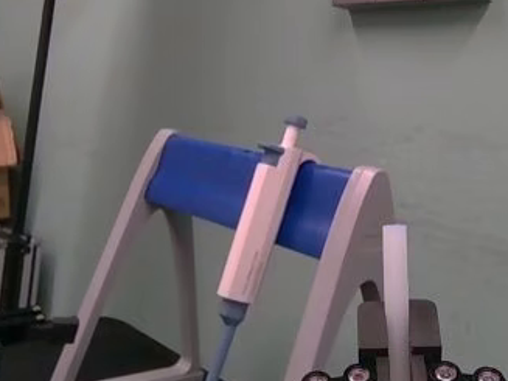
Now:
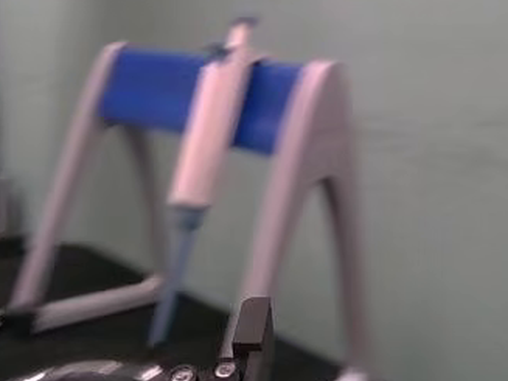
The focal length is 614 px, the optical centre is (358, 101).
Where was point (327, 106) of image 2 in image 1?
[373, 212]
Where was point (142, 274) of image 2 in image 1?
[175, 355]
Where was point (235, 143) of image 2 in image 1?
[279, 240]
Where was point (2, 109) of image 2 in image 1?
[40, 172]
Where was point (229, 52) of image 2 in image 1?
[277, 153]
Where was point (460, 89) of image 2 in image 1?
[495, 184]
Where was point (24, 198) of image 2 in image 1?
[53, 261]
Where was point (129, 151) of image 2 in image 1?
[172, 234]
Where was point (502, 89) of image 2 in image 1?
out of view
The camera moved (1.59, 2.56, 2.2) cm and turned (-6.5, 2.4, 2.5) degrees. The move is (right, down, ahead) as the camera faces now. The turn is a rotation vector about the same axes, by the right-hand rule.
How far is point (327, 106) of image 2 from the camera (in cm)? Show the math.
Same point in image 1: (373, 212)
Lens distortion: small
With the camera's turn undone = (373, 212) rotated by (6.5, -2.4, -2.5) degrees = (350, 141)
Shift in y = 141 - 106 = 35 px
Pixels from centre = 141 - 101 = 40 px
Depth = (focal length × move down - pixels from centre × move ahead) / shift = (614 × 2.56 - 40 × 2.2) / 35 = (1571.84 - 88) / 35 = 1483.84 / 35 = 42.4 cm
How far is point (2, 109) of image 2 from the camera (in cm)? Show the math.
Same point in image 1: (40, 172)
Lens distortion: small
With the camera's turn undone = (40, 172) rotated by (6.5, -2.4, -2.5) degrees = (11, 117)
Shift in x = 11 - 2 = 9 px, too small to triangulate
Estimated depth ≈ 163.9 cm
